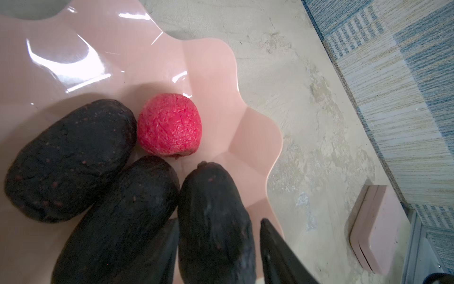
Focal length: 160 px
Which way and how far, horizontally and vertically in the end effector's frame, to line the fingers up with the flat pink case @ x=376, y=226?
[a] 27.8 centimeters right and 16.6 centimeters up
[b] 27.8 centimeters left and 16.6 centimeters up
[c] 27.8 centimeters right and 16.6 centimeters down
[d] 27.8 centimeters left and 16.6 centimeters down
[c]
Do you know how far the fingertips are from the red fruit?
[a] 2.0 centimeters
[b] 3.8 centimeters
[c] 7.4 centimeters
[c]
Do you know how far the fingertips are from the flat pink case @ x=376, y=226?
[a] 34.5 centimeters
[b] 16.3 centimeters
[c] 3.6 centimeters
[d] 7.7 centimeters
[a]
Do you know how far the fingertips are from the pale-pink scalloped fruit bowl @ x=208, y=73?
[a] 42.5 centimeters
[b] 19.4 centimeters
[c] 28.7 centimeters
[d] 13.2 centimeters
[d]
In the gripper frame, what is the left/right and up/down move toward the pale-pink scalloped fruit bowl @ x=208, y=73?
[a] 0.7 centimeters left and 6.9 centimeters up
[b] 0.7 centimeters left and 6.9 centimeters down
[a]
